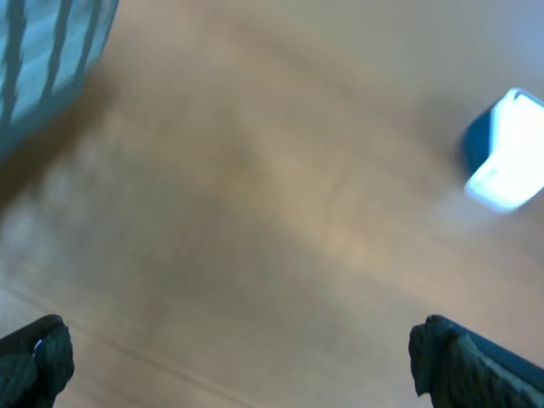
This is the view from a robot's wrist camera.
So is pixel <486, 78> further from the camera than 850 millimeters, would you say?
Answer:
no
So is pixel <343, 209> further from the camera than 250 millimeters, would you say?
Answer:
yes
So is pixel <453, 193> further from the camera than 1100 millimeters, would you say?
Answer:
no
So is pixel <179, 110> further from the camera than 200 millimeters, would you say?
Answer:
yes
So is pixel <266, 94> further from the camera than 800 millimeters, would you say?
Answer:
no
So is pixel <289, 285> further from the camera than 580 millimeters, would you say?
Answer:
no
need distance pixel <179, 110> to pixel <486, 78>
Use mm. A rough figure will do.
Answer:
479 millimeters
